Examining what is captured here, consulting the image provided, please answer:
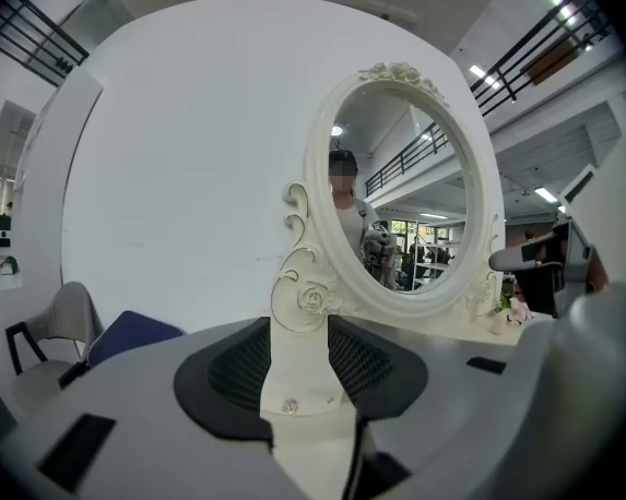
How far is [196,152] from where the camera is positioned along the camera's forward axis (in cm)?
32.0

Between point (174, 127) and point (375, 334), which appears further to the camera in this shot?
point (174, 127)

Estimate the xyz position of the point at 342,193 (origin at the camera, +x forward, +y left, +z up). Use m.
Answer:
(0.348, -0.066, 0.123)

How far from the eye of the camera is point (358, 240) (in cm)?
35.9

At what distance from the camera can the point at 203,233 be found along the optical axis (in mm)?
341

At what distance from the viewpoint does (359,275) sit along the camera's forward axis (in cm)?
32.1

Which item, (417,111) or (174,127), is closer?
(174,127)

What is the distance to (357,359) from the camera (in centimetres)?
7.3

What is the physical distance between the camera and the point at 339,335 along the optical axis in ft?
0.295

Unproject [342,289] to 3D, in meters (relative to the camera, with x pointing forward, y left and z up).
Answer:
(0.336, -0.061, -0.082)

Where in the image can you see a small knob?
(288,406)

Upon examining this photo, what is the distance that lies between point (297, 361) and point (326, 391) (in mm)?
69

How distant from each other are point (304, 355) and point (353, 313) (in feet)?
0.433

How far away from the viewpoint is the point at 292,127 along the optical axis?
329 millimetres

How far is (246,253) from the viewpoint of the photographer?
0.355m

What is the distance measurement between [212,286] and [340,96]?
1.812 ft

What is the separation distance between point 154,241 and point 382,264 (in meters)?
0.584

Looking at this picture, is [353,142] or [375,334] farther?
[353,142]
